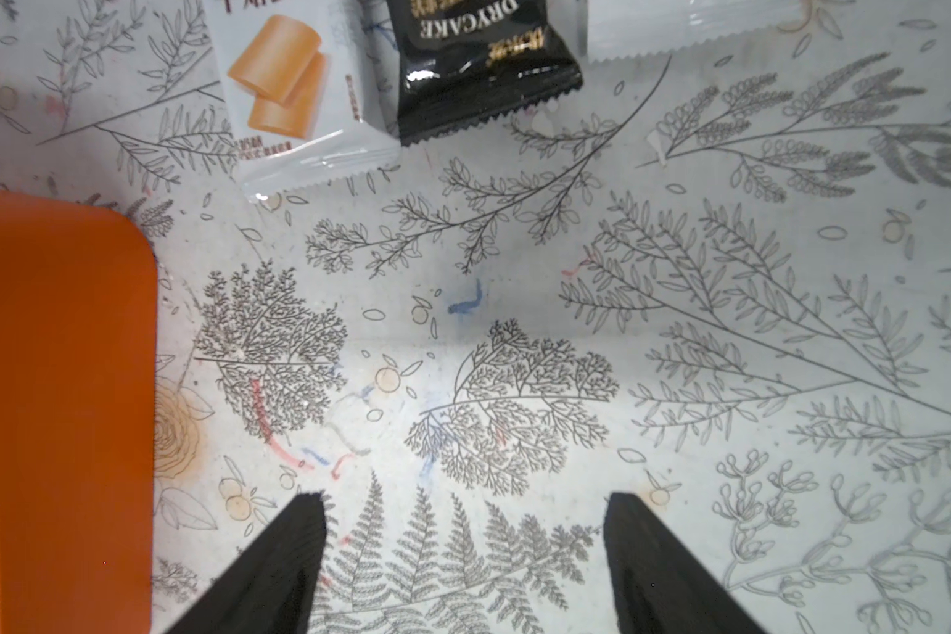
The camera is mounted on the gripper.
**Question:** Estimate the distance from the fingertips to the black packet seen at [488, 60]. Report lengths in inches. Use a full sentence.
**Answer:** The gap between the jaw tips and the black packet seen at [488, 60] is about 4.3 inches.

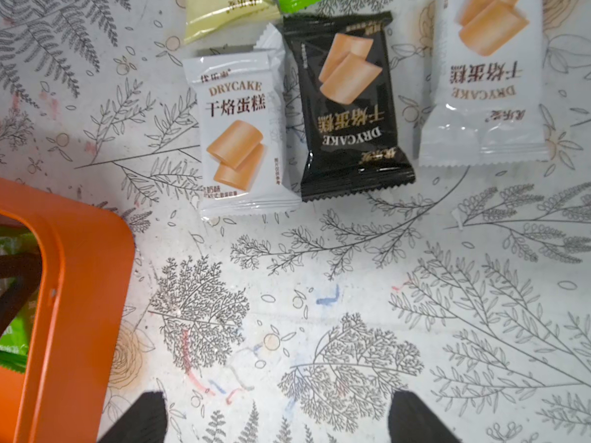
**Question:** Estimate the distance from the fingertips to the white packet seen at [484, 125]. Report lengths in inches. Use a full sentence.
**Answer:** The gap between the jaw tips and the white packet seen at [484, 125] is about 5.7 inches.

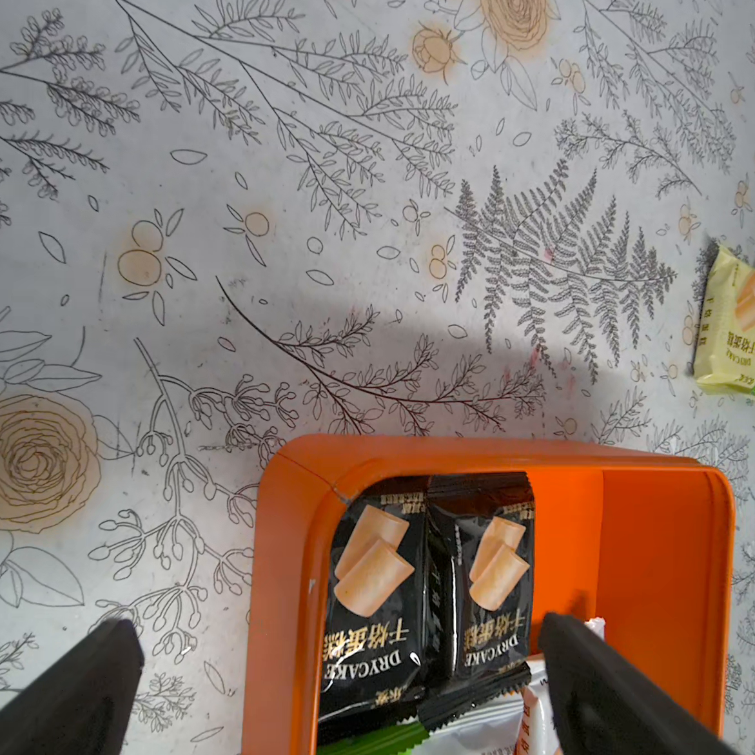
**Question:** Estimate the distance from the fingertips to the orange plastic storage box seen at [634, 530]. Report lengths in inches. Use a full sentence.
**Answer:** The gap between the jaw tips and the orange plastic storage box seen at [634, 530] is about 7.6 inches.

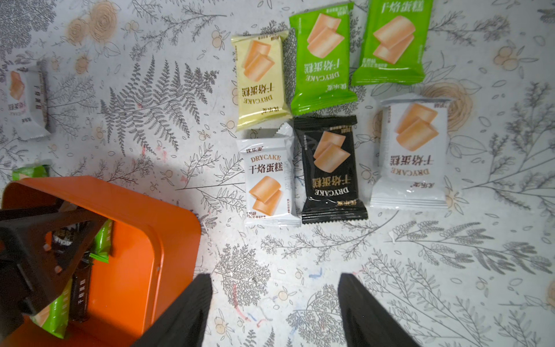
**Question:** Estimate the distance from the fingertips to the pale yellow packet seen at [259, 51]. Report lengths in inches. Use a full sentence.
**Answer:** The gap between the jaw tips and the pale yellow packet seen at [259, 51] is about 6.8 inches.

